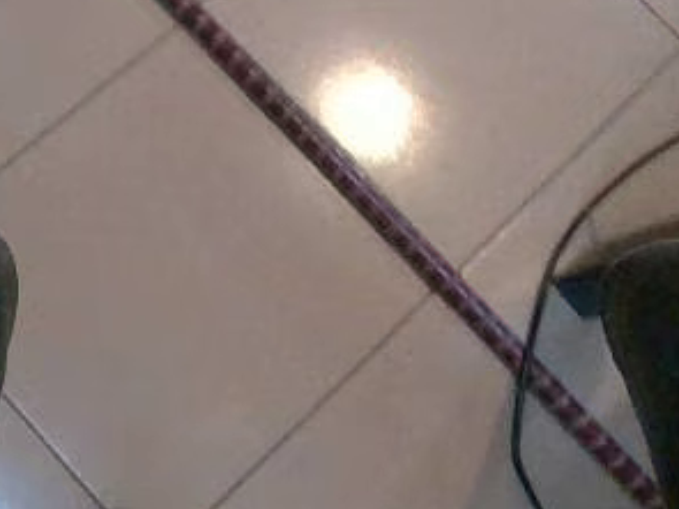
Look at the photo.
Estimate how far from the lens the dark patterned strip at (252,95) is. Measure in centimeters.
Roughly 73.2 centimeters.
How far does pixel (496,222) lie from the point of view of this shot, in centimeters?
76.2 centimeters or so.
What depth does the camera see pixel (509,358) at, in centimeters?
Looks like 74.0 centimeters.
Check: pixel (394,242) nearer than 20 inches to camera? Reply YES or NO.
NO.
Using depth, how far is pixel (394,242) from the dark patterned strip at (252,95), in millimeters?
They're about 162 millimeters apart.
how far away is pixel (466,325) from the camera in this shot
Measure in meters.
It's roughly 0.734 meters from the lens.
